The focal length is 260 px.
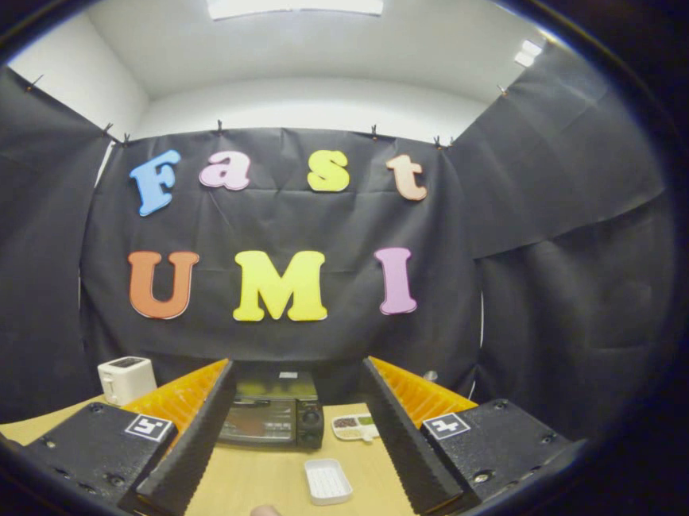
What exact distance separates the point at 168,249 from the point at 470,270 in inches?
50.46

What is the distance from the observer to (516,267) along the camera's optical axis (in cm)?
82.6

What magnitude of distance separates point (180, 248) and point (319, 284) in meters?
0.577

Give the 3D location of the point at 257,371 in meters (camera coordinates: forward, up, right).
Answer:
(0.787, -0.465, -0.295)

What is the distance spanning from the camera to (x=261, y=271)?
3.021 feet

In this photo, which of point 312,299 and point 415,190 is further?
point 415,190

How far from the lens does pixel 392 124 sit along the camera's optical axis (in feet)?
4.616

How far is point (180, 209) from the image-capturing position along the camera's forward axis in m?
0.897

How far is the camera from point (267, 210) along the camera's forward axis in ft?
3.257

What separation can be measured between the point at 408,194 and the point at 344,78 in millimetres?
1426

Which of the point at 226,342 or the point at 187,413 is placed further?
the point at 226,342

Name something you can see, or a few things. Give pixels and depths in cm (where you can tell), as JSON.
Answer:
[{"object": "desk", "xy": [261, 479]}, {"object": "toaster oven", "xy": [272, 421]}, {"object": "compartment dish", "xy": [355, 425], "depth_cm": 59.0}, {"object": "white tray", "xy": [328, 479]}]

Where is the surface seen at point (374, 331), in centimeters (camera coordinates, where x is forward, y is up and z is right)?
(92.2, -31.3, 12.1)

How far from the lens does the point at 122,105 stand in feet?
3.149

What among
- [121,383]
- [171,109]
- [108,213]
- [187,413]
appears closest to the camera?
[187,413]

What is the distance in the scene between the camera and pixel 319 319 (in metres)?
0.905

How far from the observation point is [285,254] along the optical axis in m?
0.967

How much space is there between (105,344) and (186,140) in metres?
1.187
